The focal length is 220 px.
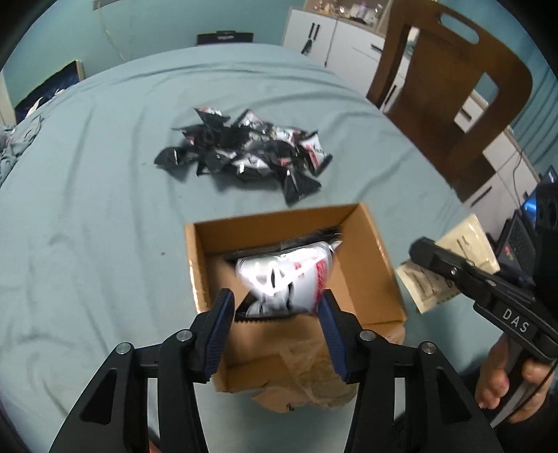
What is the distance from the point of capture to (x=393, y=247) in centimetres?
28.4

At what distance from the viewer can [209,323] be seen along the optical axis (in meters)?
0.086

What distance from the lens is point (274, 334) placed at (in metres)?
0.208

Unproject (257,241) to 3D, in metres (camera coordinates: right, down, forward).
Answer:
(-0.020, 0.004, 0.227)

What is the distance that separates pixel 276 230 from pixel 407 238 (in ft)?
0.739

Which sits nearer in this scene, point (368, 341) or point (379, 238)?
point (368, 341)

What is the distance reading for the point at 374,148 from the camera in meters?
0.392

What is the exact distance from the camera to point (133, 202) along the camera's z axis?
0.235 m

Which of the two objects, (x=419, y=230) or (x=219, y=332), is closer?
(x=219, y=332)

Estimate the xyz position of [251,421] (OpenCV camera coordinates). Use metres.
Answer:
(-0.025, 0.183, 0.155)

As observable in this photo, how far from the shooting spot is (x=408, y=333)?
22.8 centimetres

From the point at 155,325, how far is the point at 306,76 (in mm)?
696

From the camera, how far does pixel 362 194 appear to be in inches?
12.47

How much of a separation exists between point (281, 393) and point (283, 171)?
252 mm

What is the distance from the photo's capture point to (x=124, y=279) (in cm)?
19.2

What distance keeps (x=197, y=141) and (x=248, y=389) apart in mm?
296

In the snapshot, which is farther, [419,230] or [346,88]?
[346,88]

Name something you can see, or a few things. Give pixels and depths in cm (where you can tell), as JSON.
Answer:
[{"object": "blurred black-and-white foil snack packet", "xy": [286, 279]}, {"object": "blue bedsheet", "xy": [87, 209]}, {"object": "open brown cardboard box", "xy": [370, 244], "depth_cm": 20.6}]
